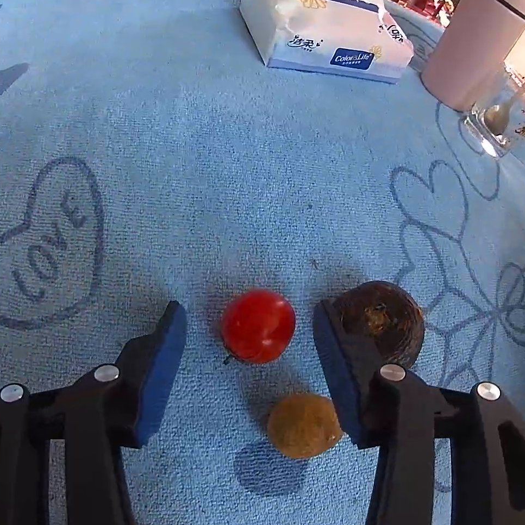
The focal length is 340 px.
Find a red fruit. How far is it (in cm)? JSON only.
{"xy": [258, 327], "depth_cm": 11.0}
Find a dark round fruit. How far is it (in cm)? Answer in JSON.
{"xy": [383, 321], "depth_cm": 11.9}
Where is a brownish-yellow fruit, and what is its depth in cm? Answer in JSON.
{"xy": [301, 427], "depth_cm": 9.6}
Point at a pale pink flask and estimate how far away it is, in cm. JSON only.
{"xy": [477, 33], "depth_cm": 20.3}
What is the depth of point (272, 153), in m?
0.173
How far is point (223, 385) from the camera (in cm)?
11.5
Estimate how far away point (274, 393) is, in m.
0.118
